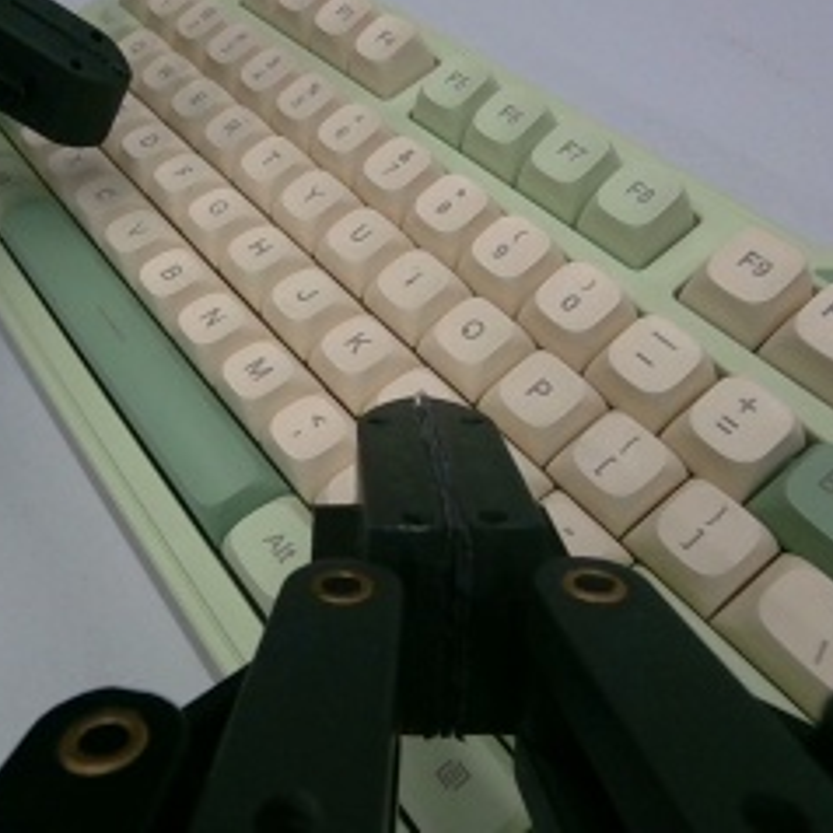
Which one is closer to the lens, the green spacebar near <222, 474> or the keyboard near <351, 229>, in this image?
green spacebar

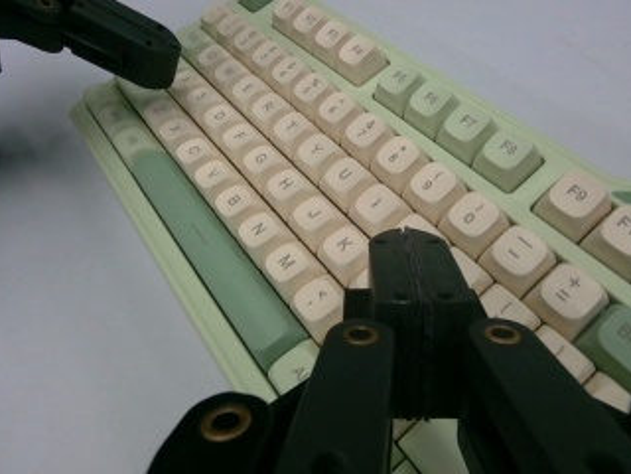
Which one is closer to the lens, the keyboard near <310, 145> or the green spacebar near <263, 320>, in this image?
green spacebar

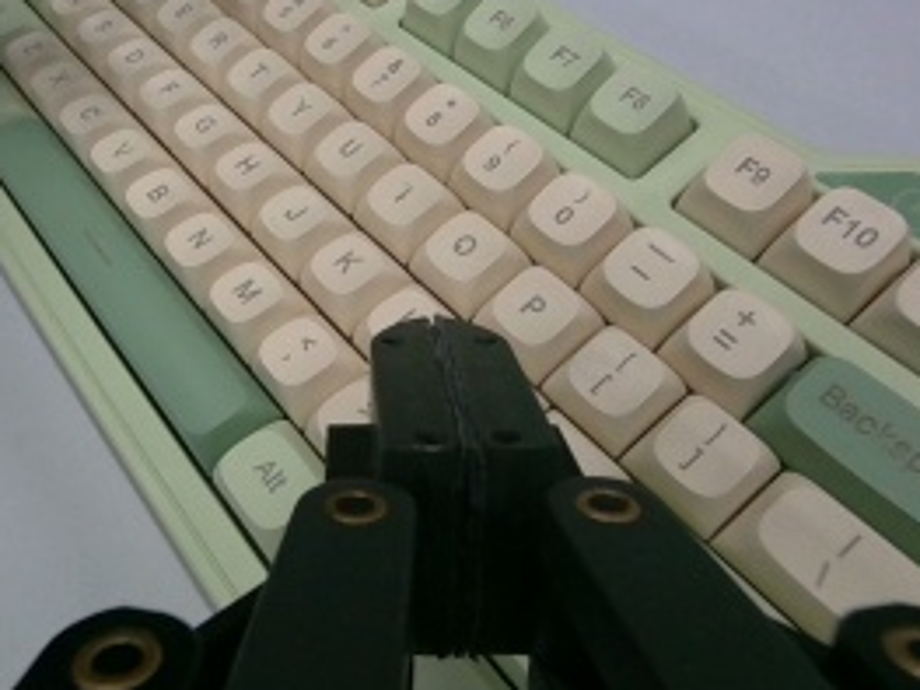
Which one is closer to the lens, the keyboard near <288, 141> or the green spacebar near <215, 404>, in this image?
green spacebar

